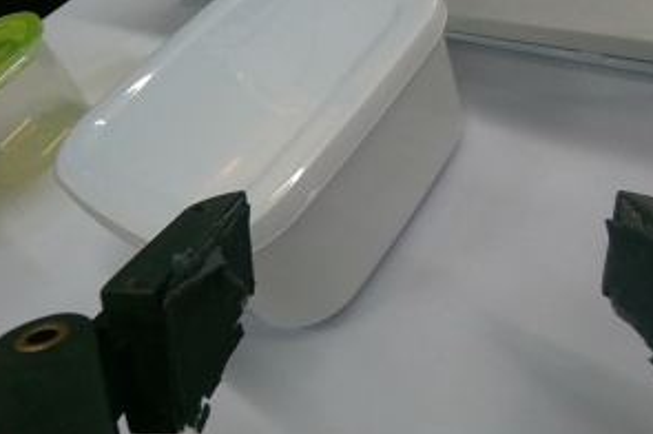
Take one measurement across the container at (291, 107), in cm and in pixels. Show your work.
Actual span ~ 11.8 cm
Opposite edges: (174, 36), (413, 207)
Apparent span = sqrt((413 - 174)**2 + (207 - 36)**2) = 294 px
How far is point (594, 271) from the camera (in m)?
0.151
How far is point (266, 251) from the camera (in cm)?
13.4
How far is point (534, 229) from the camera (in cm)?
16.6
